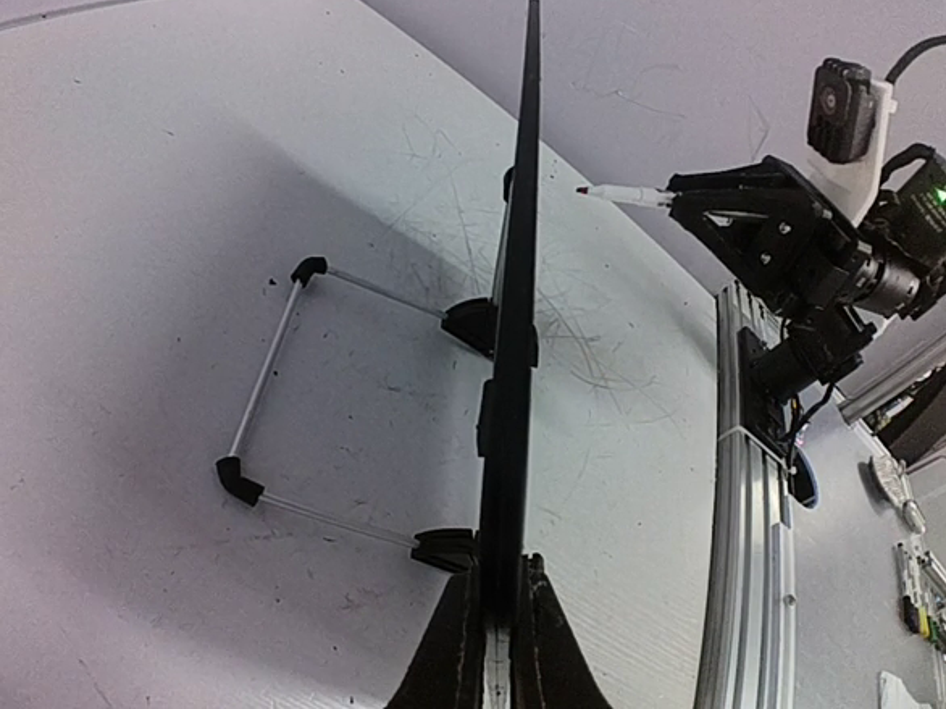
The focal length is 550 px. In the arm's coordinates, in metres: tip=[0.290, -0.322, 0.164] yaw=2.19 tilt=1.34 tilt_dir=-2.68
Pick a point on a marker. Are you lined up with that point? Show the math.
Marker: pixel (633, 196)
Going straight down, the gripper lands at: (290, 676)
Error right in the picture ≈ 0.078 m
Error up in the picture ≈ 0.215 m
Picture right, in the arm's axes = (cos(yaw), sin(yaw)) = (cos(2.19), sin(2.19)) = (-0.580, 0.814)
Picture up, in the arm's axes = (-sin(yaw), cos(yaw)) = (-0.814, -0.580)
Move = error right × picture right + error up × picture up = 0.078 × (-0.580, 0.814) + 0.215 × (-0.814, -0.580) = (-0.220, -0.061) m
Target = tip + move = (0.290, -0.322) + (-0.220, -0.061) = (0.070, -0.383) m
Length of the move = √((-0.220)² + (-0.061)²) = 0.228 m
Lined up (within 0.02 m)? 0.228 ≥ 0.02, so no
